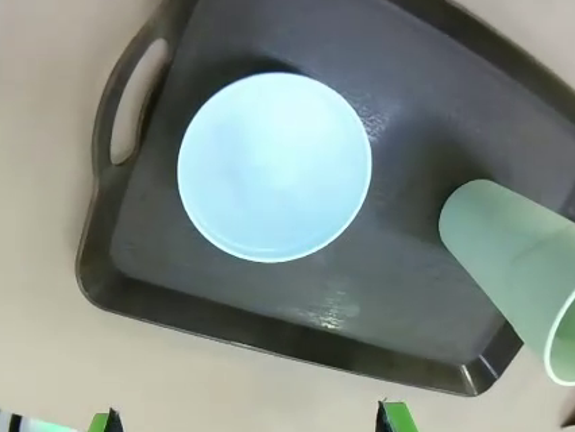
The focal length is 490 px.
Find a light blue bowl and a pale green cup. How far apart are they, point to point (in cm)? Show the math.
Light blue bowl: at (276, 149), depth ≈ 31.6 cm
Pale green cup: at (572, 293), depth ≈ 22.4 cm
Offset in the image plane ≈ 18.1 cm
Depth offset = 31.6 - 22.4 = 9.2 cm
Total distance = √(offset in the image plane² + depth offset²) = √(18.1² + 9.2²) = 20.3 cm
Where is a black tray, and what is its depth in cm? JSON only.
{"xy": [455, 105], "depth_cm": 33.2}
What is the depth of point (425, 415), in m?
0.49
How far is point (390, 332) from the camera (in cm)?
42.3
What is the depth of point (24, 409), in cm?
39.7
